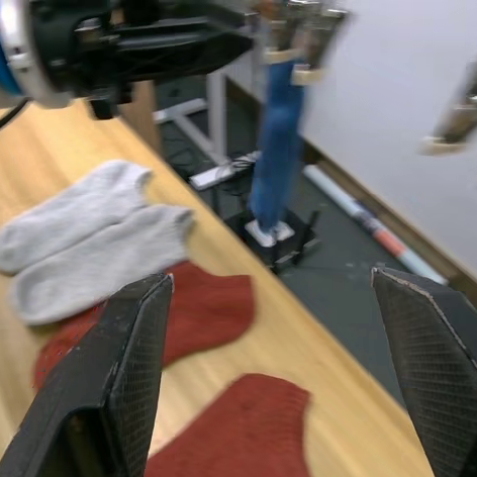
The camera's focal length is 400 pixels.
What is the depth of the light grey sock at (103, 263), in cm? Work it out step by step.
Actual span: about 18.7 cm
Opposite edges: (15, 309), (191, 219)
Apparent span = sqrt((191 - 15)^2 + (309 - 219)^2) = 198 px
Distance = focal length * actual span / apparent span = 400 * 18.7 / 198 = 37.8 cm
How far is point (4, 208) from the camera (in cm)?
44.5
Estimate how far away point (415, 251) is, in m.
1.177
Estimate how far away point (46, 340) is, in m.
0.337
